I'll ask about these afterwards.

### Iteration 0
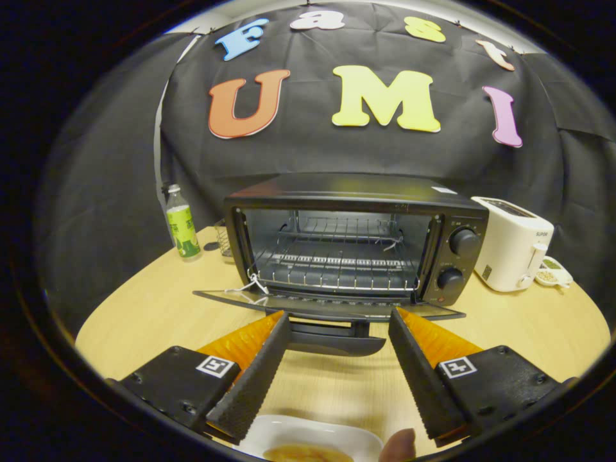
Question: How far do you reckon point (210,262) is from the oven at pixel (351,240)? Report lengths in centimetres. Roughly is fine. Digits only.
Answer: 34

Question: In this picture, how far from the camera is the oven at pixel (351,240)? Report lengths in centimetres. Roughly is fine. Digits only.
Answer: 44

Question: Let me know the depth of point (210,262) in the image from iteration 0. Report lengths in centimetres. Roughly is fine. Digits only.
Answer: 48

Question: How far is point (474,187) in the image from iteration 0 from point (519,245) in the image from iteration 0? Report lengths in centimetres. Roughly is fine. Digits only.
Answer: 41


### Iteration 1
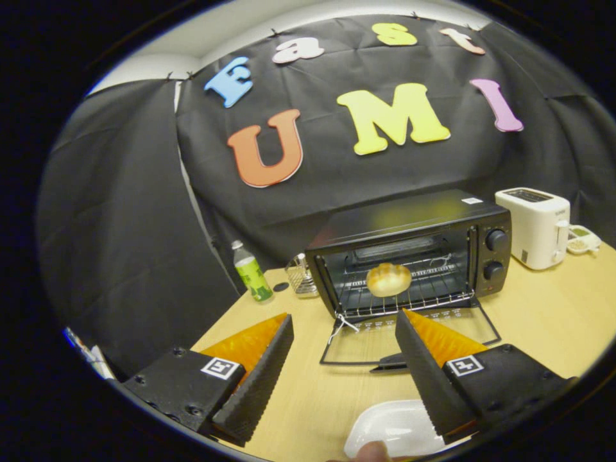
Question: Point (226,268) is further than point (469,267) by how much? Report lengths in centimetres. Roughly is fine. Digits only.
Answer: 69

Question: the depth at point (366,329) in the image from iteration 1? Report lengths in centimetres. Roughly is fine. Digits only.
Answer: 33

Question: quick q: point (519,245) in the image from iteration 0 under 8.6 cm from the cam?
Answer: no

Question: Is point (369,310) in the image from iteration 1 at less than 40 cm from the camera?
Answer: yes

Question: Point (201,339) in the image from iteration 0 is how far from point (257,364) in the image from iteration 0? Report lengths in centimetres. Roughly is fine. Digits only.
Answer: 24

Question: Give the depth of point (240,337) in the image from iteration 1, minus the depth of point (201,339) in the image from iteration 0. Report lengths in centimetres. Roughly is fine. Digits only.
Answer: -14

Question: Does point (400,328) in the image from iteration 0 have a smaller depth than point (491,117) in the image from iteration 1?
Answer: yes

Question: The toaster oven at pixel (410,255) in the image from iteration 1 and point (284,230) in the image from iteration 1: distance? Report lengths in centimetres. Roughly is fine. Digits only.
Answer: 47

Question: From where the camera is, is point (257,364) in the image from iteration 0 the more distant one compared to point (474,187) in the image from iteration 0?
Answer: no

